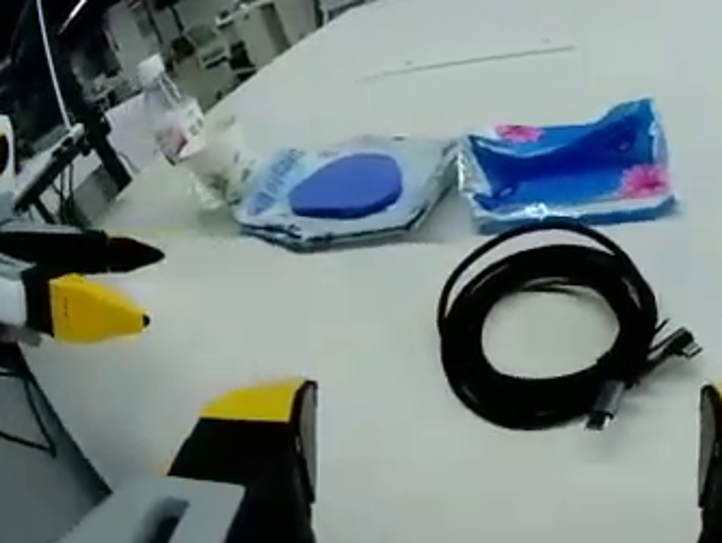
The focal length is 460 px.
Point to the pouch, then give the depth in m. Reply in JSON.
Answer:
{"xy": [344, 189], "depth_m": 0.374}

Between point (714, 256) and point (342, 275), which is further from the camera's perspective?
point (342, 275)

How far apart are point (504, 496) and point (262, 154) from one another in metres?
0.489

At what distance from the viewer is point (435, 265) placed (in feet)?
0.927

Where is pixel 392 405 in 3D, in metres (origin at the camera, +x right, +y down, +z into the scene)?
(0.013, 0.068, 0.227)

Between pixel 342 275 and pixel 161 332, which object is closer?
pixel 342 275

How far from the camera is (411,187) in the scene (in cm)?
34.3

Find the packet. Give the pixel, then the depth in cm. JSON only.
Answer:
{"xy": [573, 159], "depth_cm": 26.2}

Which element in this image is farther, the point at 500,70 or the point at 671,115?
the point at 500,70

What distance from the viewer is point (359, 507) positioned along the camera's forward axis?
0.195 metres

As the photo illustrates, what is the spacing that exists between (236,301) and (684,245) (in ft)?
1.025

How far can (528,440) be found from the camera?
0.180m

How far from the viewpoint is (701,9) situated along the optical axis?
377 millimetres

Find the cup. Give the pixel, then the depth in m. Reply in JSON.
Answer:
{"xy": [221, 156], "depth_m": 0.411}

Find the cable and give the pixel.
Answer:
[547, 319]

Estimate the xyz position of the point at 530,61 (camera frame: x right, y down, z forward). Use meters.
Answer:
(0.180, -0.231, 0.437)

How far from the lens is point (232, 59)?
4.484 m

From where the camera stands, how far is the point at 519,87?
1.320 feet

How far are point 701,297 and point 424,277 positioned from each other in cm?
16.1

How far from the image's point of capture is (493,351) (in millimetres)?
220

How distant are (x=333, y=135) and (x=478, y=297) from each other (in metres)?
0.324
